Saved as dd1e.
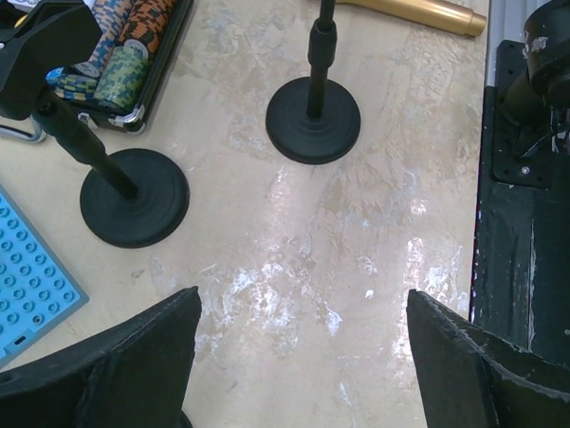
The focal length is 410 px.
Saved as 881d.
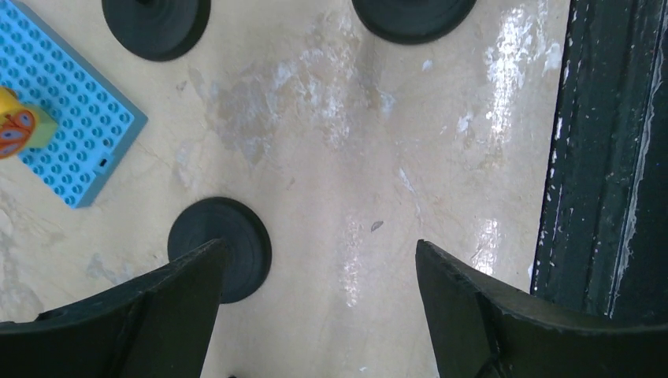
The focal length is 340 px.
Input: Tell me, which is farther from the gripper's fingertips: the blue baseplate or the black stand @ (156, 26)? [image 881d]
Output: The blue baseplate.
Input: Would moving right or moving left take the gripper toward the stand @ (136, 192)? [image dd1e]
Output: Left.
